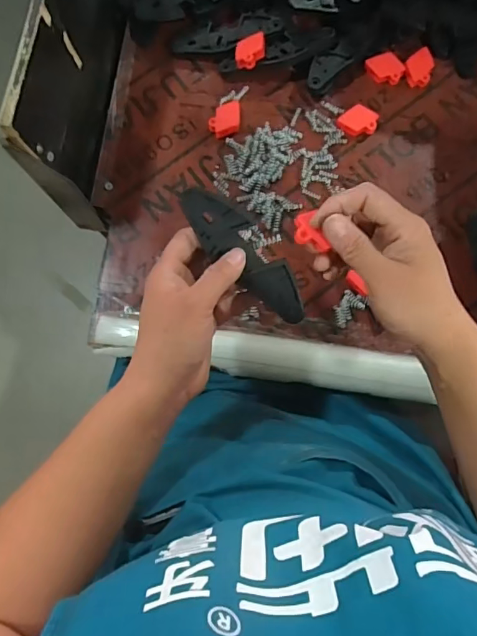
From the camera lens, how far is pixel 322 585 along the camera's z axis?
19.7 cm

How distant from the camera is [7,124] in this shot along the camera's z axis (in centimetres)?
36.7

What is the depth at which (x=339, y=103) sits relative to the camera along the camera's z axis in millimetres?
529

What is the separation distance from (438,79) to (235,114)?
0.236m

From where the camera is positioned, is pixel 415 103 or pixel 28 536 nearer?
pixel 28 536

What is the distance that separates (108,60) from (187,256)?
1.103ft

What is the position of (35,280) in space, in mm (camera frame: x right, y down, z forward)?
(-540, -100, 1238)

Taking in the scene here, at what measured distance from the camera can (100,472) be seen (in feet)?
0.993

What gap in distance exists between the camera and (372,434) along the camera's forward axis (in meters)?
0.494

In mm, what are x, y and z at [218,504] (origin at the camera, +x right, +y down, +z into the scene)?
(-14, 126, 315)

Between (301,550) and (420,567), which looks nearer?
(420,567)

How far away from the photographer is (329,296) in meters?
0.489

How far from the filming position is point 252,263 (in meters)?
0.348

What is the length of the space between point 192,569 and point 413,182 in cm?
45.3

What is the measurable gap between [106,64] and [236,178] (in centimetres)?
20.4

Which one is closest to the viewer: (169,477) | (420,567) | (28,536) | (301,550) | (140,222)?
(420,567)

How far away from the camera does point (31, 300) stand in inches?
48.74

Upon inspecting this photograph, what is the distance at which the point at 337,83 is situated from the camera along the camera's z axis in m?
0.530

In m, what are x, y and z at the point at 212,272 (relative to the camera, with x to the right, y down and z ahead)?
(-0.018, -0.031, 0.324)

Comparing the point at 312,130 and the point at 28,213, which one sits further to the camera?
the point at 28,213

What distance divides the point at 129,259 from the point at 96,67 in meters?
0.215

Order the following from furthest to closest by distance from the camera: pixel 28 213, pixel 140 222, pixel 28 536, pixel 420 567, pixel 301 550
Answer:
pixel 28 213
pixel 140 222
pixel 28 536
pixel 301 550
pixel 420 567

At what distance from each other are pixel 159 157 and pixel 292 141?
0.150 meters
